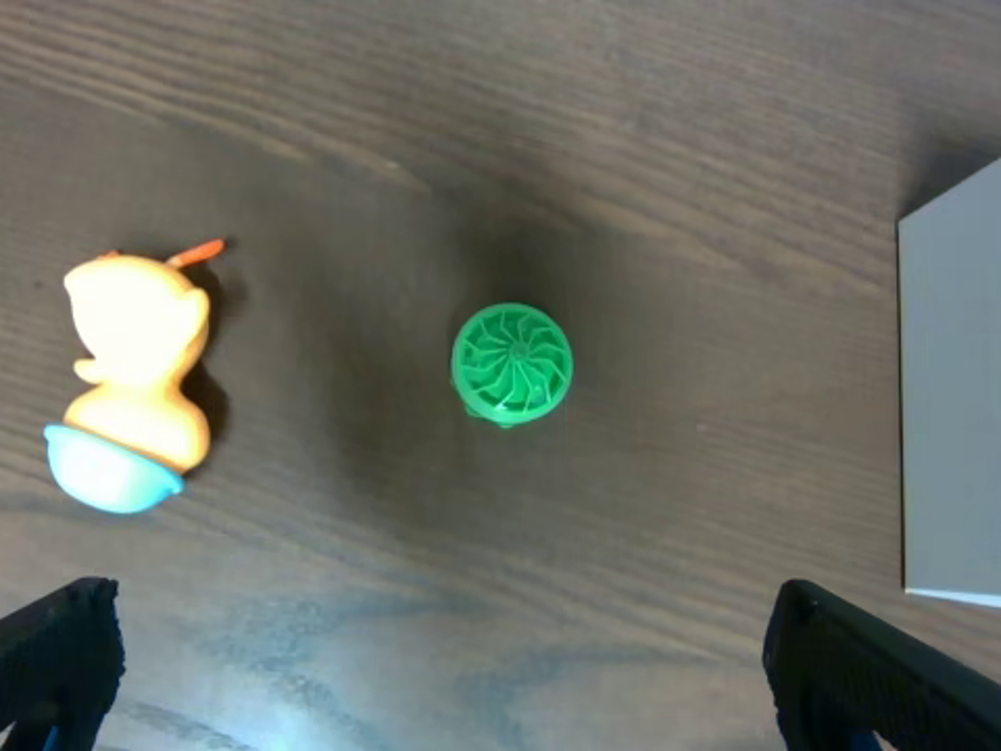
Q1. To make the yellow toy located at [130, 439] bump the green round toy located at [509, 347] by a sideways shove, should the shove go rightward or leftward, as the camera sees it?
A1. rightward

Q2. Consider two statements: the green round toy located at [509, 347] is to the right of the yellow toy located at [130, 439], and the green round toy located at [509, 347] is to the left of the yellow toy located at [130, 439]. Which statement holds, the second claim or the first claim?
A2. the first claim

